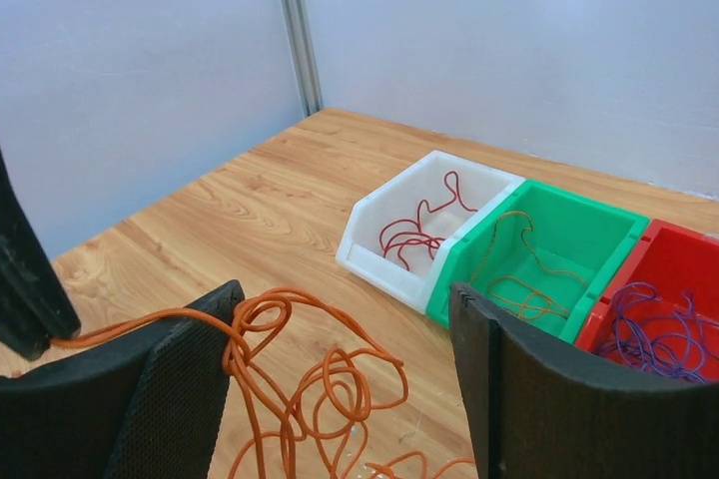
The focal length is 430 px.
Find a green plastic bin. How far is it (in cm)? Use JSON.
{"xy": [583, 237], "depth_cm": 43.2}
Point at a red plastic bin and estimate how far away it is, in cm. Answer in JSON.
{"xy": [680, 259], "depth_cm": 37.4}
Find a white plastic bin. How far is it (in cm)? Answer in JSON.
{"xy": [486, 184], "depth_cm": 48.2}
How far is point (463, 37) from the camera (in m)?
0.610
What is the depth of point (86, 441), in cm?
6.4
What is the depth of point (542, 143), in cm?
61.8
